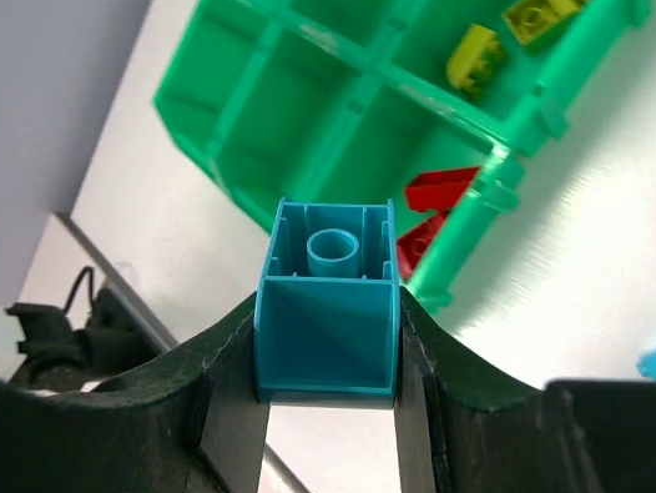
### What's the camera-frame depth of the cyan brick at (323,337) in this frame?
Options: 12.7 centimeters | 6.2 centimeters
12.7 centimeters

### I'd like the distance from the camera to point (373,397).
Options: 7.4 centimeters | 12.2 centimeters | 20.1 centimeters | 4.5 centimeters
12.2 centimeters

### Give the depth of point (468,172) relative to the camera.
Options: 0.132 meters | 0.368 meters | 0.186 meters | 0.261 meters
0.368 meters

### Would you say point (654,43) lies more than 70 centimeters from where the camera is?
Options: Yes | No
No

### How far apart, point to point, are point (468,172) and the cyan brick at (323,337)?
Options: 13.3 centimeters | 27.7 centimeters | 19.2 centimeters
27.7 centimeters

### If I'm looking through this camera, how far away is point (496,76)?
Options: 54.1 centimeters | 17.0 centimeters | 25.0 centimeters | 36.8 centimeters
36.8 centimeters

